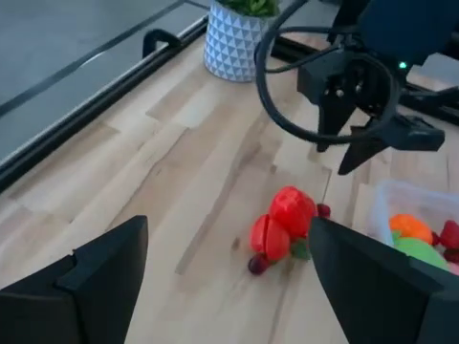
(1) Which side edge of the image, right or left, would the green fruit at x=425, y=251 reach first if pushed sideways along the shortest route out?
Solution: right
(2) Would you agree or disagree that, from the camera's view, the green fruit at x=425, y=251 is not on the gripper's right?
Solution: disagree
